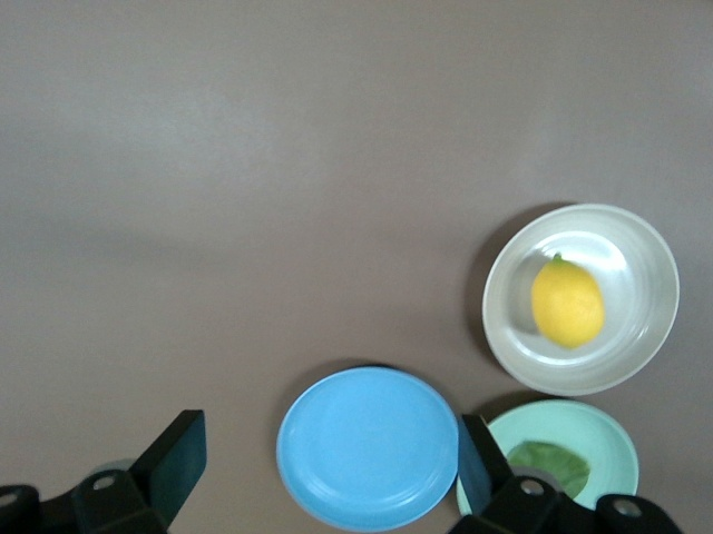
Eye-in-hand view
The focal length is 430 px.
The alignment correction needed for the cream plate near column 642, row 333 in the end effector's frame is 30.4 centimeters right and 2.6 centimeters down.
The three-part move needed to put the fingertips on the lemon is 20.2 centimeters right, 1.2 centimeters up and 23.5 centimeters forward.
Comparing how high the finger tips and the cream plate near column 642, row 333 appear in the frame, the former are lower.
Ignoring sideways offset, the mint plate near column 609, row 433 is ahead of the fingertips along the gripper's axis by 29.2 centimeters.
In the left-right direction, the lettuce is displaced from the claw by 22.7 centimeters right.
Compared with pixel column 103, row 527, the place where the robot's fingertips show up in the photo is higher.
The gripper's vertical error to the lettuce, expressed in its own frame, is 18.0 centimeters down.
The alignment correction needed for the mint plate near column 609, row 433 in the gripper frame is 28.2 centimeters right and 14.0 centimeters down.
